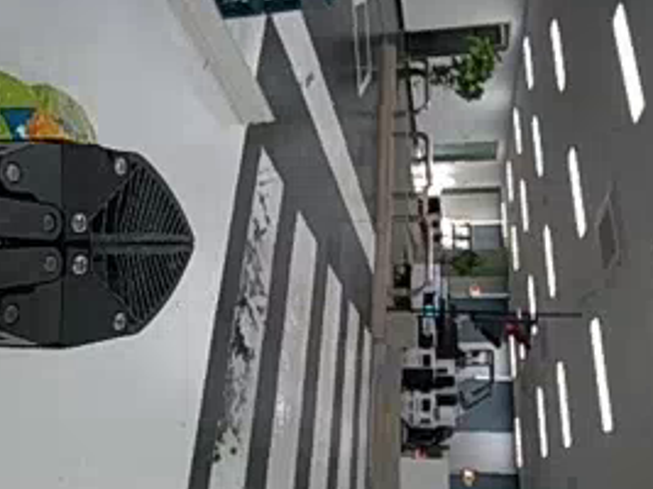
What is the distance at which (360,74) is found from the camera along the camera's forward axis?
6.218 m

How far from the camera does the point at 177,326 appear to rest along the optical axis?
581 millimetres

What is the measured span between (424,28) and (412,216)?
525.4 centimetres

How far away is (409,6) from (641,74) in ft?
22.126

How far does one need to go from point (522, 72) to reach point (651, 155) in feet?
24.146

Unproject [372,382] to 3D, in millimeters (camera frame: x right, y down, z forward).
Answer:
(578, 1696, 6512)

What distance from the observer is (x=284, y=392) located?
129.25 inches

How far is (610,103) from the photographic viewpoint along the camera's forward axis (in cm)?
541.1

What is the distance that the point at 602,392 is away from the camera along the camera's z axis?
5.744 metres

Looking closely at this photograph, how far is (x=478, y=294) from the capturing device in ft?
43.300

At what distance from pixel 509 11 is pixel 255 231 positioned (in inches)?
363.30

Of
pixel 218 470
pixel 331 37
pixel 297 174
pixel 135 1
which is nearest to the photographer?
pixel 135 1

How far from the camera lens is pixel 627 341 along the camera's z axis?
5.007m

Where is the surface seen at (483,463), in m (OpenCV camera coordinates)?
(3.784, 5.284, 12.642)

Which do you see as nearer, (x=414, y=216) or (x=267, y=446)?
(x=267, y=446)

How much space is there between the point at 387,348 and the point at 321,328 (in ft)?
10.640

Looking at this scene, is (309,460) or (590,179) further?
(590,179)

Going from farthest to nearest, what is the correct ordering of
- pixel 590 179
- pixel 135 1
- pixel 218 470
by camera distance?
pixel 590 179
pixel 218 470
pixel 135 1

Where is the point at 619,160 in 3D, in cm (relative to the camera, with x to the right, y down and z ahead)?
(293.8, -84.5, 515.1)

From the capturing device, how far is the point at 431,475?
8.025 m

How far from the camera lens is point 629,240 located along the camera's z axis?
4912mm

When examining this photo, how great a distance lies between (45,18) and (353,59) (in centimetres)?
569.3

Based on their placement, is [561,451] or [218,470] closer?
[218,470]
